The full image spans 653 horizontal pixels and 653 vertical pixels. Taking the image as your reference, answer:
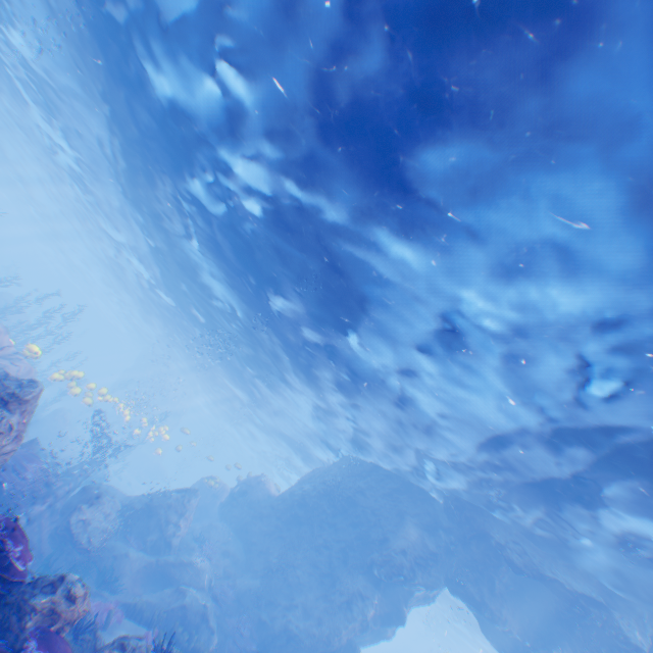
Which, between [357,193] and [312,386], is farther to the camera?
[312,386]

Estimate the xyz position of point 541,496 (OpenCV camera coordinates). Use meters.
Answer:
(7.52, 5.95, 11.43)

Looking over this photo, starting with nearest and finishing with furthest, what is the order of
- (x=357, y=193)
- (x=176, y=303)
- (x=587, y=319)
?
(x=587, y=319), (x=357, y=193), (x=176, y=303)

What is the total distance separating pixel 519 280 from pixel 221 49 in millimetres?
9335

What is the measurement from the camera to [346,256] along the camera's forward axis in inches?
403

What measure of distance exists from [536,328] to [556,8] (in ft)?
18.6

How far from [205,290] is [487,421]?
16.7m

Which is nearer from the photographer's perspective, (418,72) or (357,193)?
(418,72)

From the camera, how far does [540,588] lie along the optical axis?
13875mm

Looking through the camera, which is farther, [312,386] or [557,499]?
[312,386]

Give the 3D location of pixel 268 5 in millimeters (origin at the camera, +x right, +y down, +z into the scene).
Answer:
(-1229, -6841, 6961)

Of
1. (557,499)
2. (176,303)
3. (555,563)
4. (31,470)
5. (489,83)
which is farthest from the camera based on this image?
(176,303)

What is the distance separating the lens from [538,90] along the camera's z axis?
511cm

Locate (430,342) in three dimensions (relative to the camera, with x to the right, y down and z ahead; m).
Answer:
(3.24, 0.49, 10.20)

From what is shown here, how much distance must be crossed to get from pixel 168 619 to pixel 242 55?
18855 millimetres

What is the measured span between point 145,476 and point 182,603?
36.5m

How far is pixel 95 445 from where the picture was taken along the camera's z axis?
17.3m

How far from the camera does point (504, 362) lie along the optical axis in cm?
884

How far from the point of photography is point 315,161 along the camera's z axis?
8.71 meters

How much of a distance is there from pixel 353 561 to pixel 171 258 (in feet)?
66.0

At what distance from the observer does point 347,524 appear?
723 inches

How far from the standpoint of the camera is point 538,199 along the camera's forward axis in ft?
19.7

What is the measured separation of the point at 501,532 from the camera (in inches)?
545
